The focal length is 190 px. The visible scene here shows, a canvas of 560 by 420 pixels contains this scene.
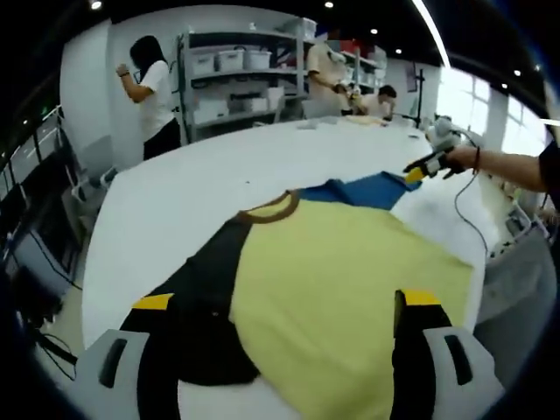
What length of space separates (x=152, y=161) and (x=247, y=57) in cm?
181.1

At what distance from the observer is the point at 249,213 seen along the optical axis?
1.174ft

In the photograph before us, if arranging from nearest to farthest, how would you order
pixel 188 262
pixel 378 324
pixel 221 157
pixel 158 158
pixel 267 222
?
pixel 378 324 → pixel 188 262 → pixel 267 222 → pixel 221 157 → pixel 158 158

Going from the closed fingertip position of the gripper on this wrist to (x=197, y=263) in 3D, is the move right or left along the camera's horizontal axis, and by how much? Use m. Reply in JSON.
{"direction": "left", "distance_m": 0.134}

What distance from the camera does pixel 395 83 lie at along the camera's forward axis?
345.2cm

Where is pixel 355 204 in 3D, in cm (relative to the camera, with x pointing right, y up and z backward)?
(15.4, 1.2, -37.9)

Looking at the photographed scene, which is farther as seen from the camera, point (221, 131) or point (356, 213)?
point (221, 131)

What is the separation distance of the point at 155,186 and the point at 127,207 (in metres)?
0.120

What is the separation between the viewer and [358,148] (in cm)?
70.6

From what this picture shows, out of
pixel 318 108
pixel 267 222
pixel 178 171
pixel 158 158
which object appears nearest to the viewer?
pixel 267 222

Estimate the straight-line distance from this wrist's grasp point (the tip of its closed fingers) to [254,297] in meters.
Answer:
0.120

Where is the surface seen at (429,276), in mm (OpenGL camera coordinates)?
(238, -110, -221)

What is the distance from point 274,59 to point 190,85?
1.698 meters

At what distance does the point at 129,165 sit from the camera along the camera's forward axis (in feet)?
5.697

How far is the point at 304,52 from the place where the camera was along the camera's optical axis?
85.00 inches

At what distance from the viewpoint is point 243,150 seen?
69.2cm

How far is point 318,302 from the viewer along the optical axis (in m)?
0.214

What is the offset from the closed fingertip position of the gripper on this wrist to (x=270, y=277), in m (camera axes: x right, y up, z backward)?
(-0.016, -0.044, -0.122)

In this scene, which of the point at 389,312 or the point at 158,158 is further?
the point at 158,158

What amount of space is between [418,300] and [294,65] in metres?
2.951

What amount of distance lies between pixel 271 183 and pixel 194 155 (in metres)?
0.442

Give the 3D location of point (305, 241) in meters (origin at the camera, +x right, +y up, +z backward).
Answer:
(0.036, -0.052, -0.300)

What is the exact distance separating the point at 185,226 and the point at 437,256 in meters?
0.497

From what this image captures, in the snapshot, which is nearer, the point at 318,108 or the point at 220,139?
the point at 220,139

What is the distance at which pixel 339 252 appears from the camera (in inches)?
11.02

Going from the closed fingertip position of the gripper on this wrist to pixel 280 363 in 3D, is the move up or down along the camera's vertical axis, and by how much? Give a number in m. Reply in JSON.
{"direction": "down", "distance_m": 0.116}

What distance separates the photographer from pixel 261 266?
262 millimetres
